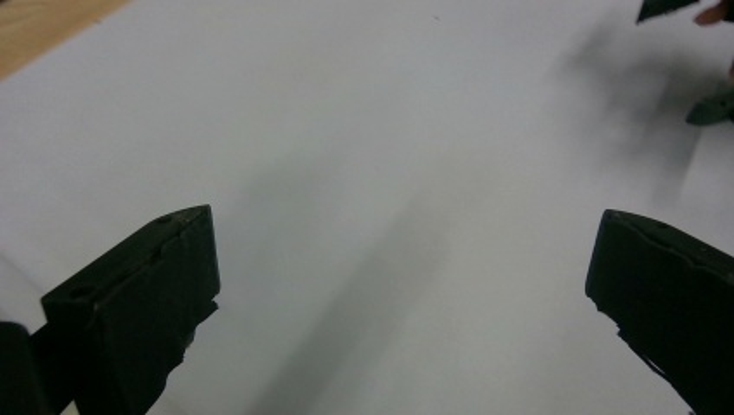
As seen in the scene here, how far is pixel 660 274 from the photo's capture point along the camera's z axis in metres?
0.070

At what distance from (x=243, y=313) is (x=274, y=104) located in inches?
5.73

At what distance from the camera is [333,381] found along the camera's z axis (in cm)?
19.8

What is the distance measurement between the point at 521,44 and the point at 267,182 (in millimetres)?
249

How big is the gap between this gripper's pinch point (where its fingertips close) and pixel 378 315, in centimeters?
11.5

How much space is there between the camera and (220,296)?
20.9cm

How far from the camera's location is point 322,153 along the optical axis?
0.256 m

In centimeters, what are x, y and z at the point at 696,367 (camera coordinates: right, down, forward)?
(5.7, 2.8, 6.5)

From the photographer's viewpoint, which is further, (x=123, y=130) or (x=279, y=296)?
(x=123, y=130)

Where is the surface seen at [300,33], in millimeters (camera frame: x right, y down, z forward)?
(-53, -139, 299)

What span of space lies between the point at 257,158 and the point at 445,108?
0.143 m

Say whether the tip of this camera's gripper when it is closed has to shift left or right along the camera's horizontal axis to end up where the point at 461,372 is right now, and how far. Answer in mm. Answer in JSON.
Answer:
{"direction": "right", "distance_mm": 42}

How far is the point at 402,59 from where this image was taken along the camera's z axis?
0.984 ft

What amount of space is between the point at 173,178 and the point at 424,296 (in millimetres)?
172

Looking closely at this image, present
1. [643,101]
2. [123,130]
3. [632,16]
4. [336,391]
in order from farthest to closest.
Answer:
[632,16], [643,101], [123,130], [336,391]

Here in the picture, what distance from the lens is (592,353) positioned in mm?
219

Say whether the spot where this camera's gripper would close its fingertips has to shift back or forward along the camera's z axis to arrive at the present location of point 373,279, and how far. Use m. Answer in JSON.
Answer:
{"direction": "forward", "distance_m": 0.110}

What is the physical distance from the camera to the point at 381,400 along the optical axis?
197mm

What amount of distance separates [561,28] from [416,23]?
135 millimetres

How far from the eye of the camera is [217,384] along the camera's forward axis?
0.628 ft

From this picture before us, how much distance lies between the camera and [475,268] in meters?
0.233

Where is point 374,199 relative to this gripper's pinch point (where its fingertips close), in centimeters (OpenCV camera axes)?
(-0.5, -1.3, 13.2)

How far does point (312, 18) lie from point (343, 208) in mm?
173

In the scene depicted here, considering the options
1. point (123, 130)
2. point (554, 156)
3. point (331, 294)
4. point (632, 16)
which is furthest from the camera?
point (632, 16)

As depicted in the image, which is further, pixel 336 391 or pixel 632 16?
pixel 632 16

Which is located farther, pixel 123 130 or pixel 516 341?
pixel 123 130

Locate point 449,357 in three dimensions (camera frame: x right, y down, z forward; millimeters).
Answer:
(46, 83, 210)
